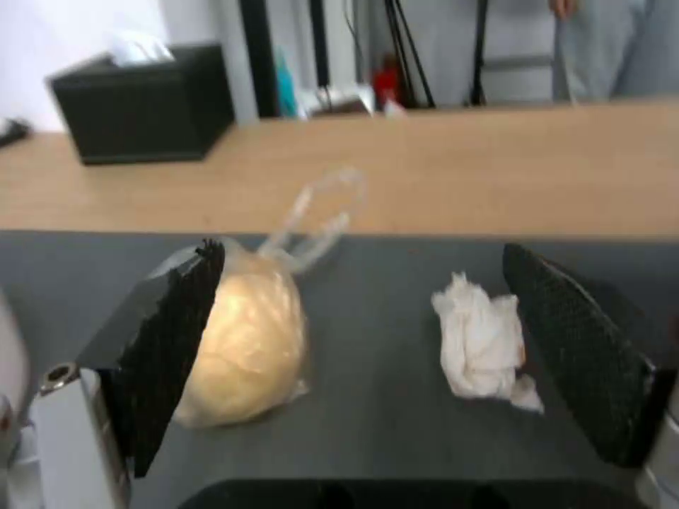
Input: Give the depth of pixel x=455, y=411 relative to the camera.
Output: 18.9 cm from the camera.
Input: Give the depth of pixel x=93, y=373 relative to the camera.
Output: 6.9 cm from the camera.
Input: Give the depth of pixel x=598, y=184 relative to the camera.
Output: 33.6 cm from the camera.
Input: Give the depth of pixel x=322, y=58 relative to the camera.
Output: 116.9 cm from the camera.
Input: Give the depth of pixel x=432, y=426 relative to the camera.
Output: 18.4 cm from the camera.
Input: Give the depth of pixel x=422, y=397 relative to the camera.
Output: 19.6 cm from the camera.
